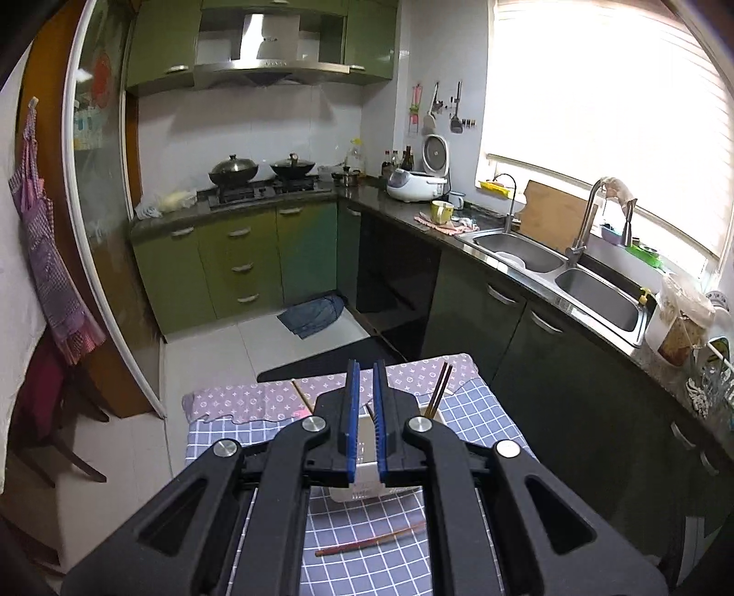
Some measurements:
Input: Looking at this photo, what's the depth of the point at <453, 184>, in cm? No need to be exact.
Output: Roughly 154 centimetres.
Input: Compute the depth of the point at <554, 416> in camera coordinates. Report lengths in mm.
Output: Roughly 733 millimetres.
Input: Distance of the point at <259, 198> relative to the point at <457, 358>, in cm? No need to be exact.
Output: Roughly 139 centimetres.
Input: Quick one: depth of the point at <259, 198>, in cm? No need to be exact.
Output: Roughly 147 centimetres.
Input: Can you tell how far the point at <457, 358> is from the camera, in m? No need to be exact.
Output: Roughly 0.61 metres.
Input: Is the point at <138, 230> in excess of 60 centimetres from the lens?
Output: Yes.
